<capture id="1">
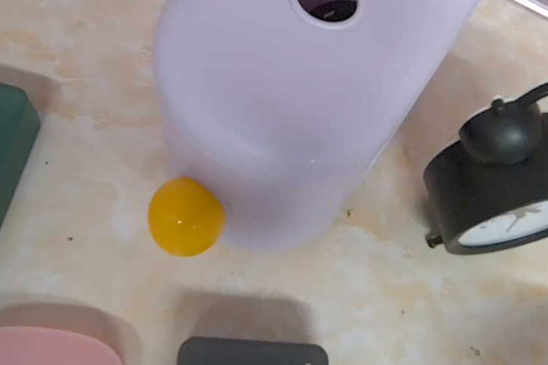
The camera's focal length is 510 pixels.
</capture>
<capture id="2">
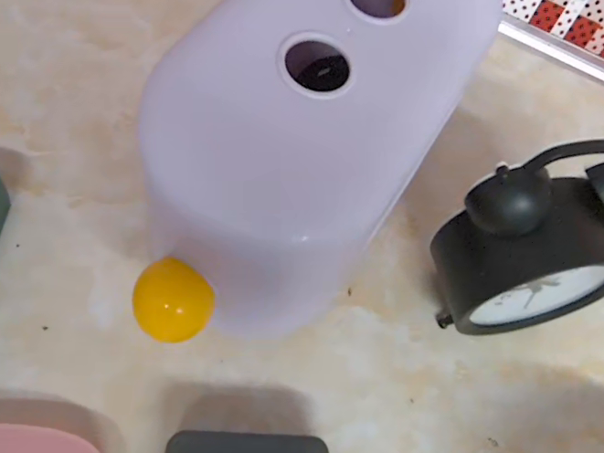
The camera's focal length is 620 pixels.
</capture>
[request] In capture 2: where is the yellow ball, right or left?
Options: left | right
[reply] left
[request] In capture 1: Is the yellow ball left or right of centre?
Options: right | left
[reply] left
